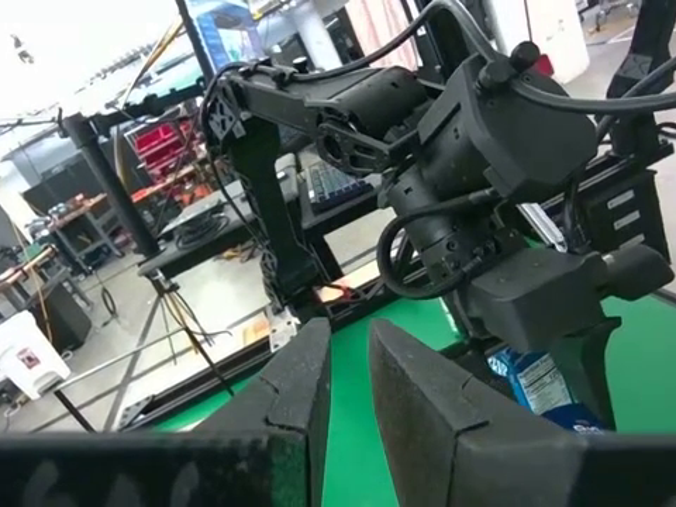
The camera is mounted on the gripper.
**Looking at this photo, is the surface at <51, 85> farther from the camera than the surface at <165, 280>?**
Yes.

**Looking at this photo, is the surface at <97, 344> farther from the camera than the surface at <73, 235>?**
No.

**Looking at this photo, is the surface at <42, 40> farther from the camera than the surface at <355, 241>?**
Yes.

**In this photo, does the surface at <614, 341> lie less than 2.9 ft from the point the shot was taken from?**
Yes.

**For the log: distance between the surface at <73, 235> and the surface at <97, 344>, in feet?**
5.0 ft.

